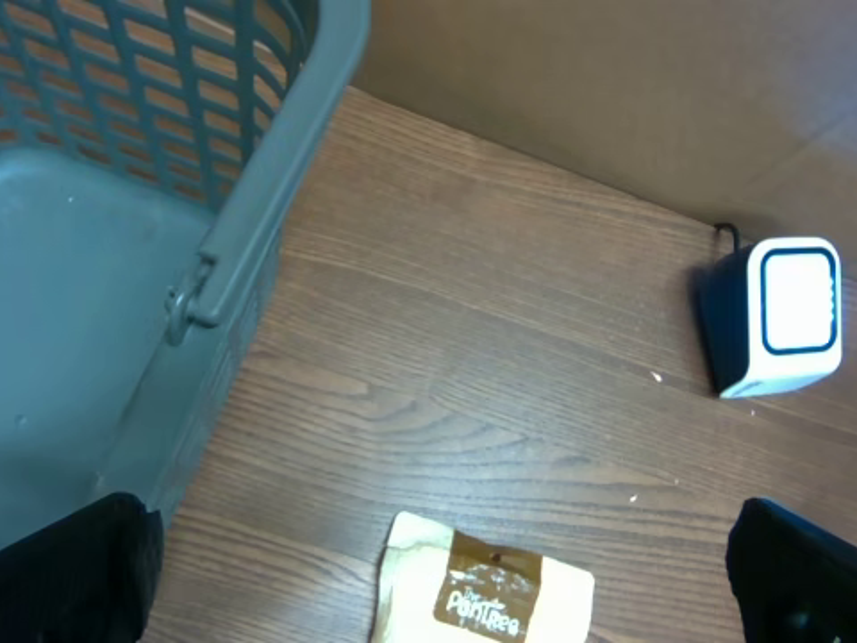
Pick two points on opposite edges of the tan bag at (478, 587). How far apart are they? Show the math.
Physical size ~ 15.7 cm
Endpoints: (381, 576), (592, 602)
Size in the image = sqrt((592 - 381)**2 + (602 - 576)**2) = 213 px
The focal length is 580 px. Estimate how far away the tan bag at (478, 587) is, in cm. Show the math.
Distance = focal length * physical size / size in the image = 580 * 15.7 / 213 = 42.8 cm
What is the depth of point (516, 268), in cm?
50.8
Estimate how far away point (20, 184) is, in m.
0.43
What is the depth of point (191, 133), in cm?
37.9
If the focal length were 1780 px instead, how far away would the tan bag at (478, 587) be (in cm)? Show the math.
Distance = focal length * physical size / size in the image = 1780 * 15.7 / 213 = 131.2 cm
